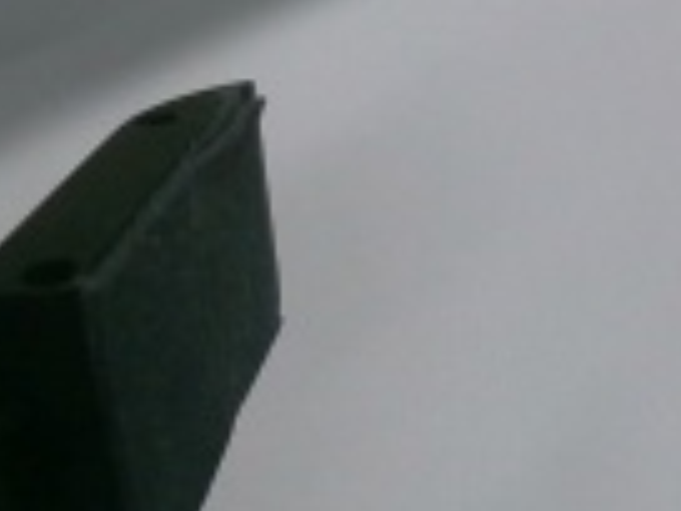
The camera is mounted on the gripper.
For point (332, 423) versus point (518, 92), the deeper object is point (518, 92).
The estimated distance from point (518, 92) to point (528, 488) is 10 cm.
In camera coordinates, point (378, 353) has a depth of 24 cm.
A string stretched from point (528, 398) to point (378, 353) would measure 3 cm.
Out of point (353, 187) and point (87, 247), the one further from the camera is point (353, 187).
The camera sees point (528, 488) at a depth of 23 cm.
